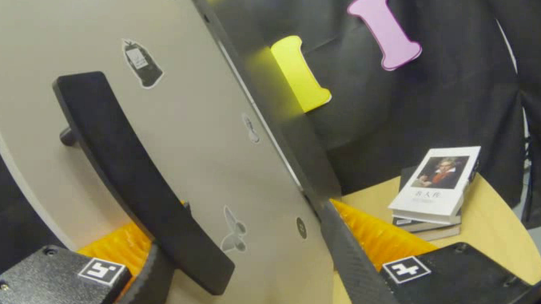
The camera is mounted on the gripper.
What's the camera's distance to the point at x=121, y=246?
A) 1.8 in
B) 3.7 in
B
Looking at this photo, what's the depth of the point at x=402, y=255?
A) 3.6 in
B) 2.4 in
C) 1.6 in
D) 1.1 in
A
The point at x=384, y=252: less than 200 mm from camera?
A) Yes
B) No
A
